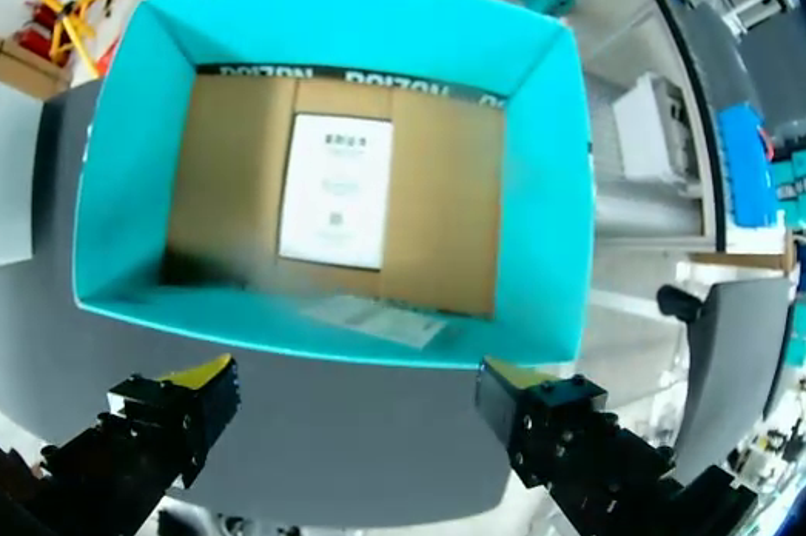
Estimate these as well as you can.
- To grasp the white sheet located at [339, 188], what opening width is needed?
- ~4.4 inches.
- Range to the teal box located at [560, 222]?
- ~9.2 inches.
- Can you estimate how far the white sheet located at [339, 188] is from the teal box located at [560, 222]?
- ~8.7 inches.
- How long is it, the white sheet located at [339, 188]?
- ~6.4 inches.
